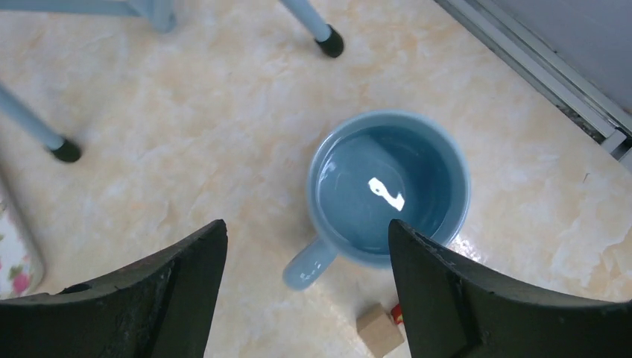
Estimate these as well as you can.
[request] Would you say the spot at pixel column 270, row 114 sits under 10 cm away from the camera?
[reply] no
[request] How far is the spot at pixel column 291, row 135 from me, looking through this camera in centimeters? A rough figure will do.
[reply] 27 cm
[request] How far off is the spot at pixel column 260, row 98 from whoever took this picture in centimeters? A rough figure will do.
[reply] 28 cm
[request] Distance from camera: which is greater, the spot at pixel column 45, row 72 or the spot at pixel column 338, row 250?
[reply] the spot at pixel column 45, row 72
